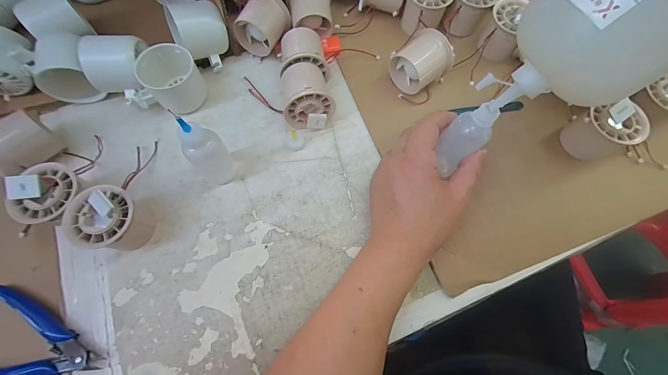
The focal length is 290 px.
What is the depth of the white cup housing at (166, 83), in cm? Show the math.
Edges: (148, 47), (197, 109)
Physical size ≈ 8.8 cm
Apparent size = √((197 − 148)² + (109 − 47)²) = 79 px
Depth = focal length × physical size ÷ apparent size = 290 × 8.8 ÷ 79 = 32.3 cm
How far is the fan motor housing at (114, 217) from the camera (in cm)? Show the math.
Edges: (61, 221), (155, 221)
Physical size ≈ 8.8 cm
Apparent size = 155 − 61 = 94 px
Depth = focal length × physical size ÷ apparent size = 290 × 8.8 ÷ 94 = 27.1 cm
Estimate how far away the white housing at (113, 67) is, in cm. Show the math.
Edges: (77, 47), (148, 47)
Physical size ≈ 7.7 cm
Apparent size = 148 − 77 = 71 px
Depth = focal length × physical size ÷ apparent size = 290 × 7.7 ÷ 71 = 31.5 cm
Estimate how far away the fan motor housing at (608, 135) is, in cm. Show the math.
Edges: (561, 146), (645, 113)
Physical size ≈ 9.6 cm
Apparent size = √((645 − 561)² + (146 − 113)²) = 90 px
Depth = focal length × physical size ÷ apparent size = 290 × 9.6 ÷ 90 = 30.9 cm
